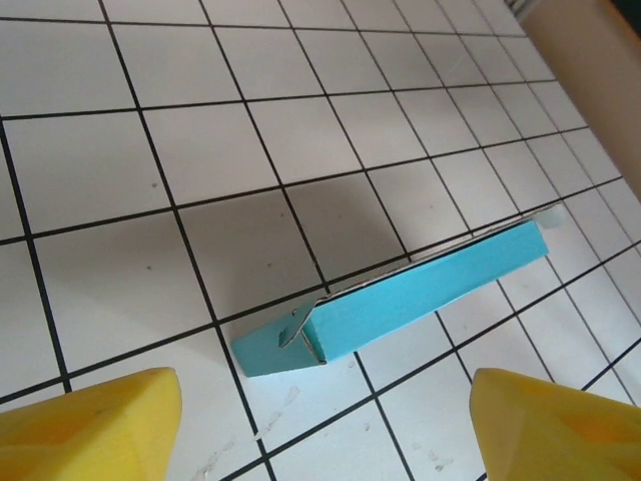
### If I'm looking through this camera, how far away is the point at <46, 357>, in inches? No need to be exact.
10 inches.

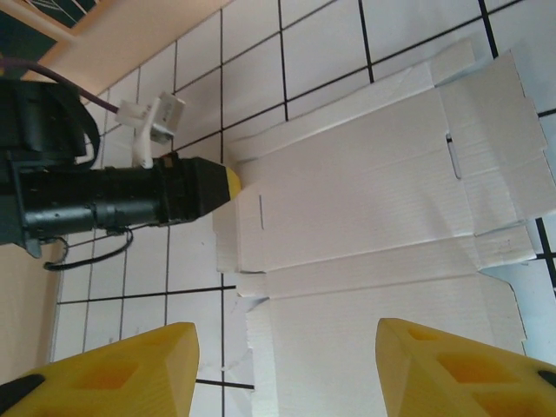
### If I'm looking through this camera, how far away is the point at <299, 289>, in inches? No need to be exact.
13 inches.

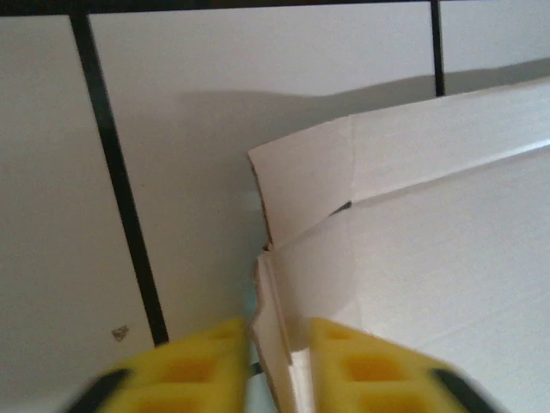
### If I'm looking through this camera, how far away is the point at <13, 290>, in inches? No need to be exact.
3 inches.

